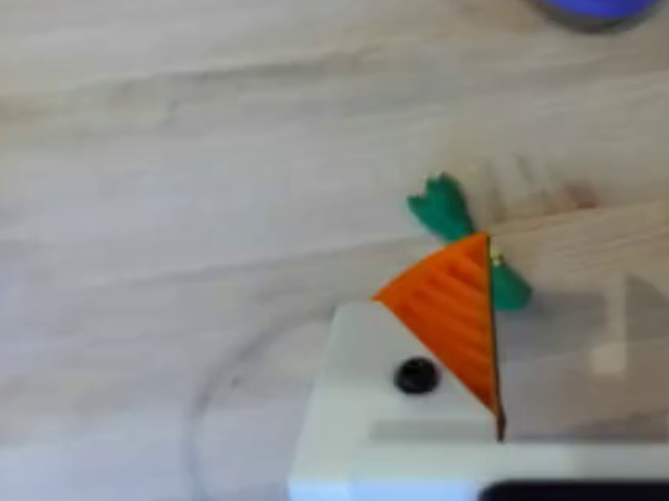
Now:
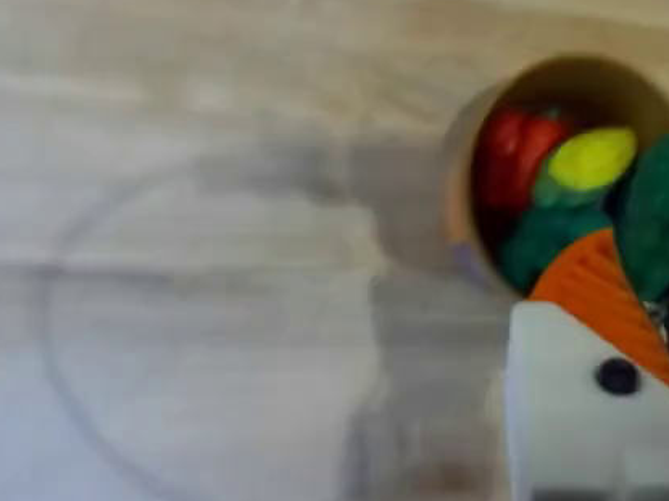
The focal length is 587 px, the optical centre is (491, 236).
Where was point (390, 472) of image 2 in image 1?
[521, 201]
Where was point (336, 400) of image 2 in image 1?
[458, 143]
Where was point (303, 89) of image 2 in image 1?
out of view
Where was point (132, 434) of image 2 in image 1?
[294, 188]
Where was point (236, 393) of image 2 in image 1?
[371, 147]
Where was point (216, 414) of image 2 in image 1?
[359, 165]
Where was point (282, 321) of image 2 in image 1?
[399, 83]
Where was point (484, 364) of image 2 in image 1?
[587, 96]
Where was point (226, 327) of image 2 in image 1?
[353, 94]
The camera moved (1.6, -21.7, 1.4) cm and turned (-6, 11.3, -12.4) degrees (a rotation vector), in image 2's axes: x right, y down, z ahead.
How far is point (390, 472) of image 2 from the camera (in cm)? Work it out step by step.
Same point in image 1: (521, 201)
Lens distortion: small
Without the rotation = (521, 201) rotated by (6, -11.3, 12.4) degrees = (419, 133)
Parallax in y = 133 - 472 = -339 px
Pixels from centre = 133 - 236 = -103 px
Depth = (focal length · move down - pixels from centre · move ahead) / parallax = (587 · (-21.7) - (-103) · 1.4) / (-339) = (-12737.9 - (-144.2)) / (-339) = -12593.7 / (-339) = 37.1 cm
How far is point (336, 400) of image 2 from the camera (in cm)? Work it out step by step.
Same point in image 1: (458, 143)
Lens distortion: small
Without the rotation = (458, 143) rotated by (6, -11.3, 12.4) degrees = (367, 57)
Parallax in y = 57 - 400 = -343 px
Pixels from centre = 57 - 236 = -179 px
Depth = (focal length · move down - pixels from centre · move ahead) / parallax = (587 · (-21.7) - (-179) · 1.4) / (-343) = (-12737.9 - (-250.6)) / (-343) = -12487.3 / (-343) = 36.4 cm
